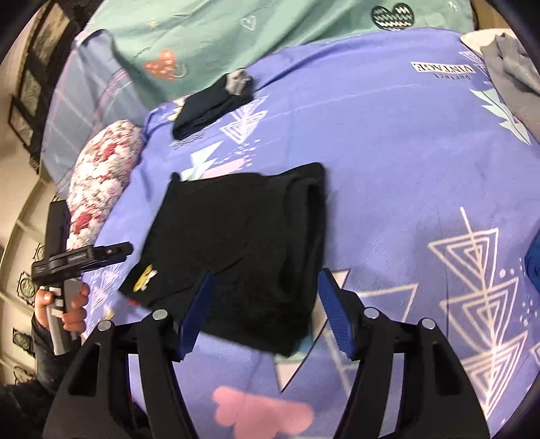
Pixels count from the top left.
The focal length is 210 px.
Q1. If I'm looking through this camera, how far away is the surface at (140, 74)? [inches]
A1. About 21.2 in

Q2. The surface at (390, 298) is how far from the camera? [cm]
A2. About 13.5 cm

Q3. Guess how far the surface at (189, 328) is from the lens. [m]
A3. About 0.074 m

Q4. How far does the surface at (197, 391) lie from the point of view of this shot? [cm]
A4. About 13.6 cm

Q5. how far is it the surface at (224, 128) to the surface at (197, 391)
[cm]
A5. About 45.2 cm

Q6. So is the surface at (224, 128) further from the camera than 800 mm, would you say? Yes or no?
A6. No

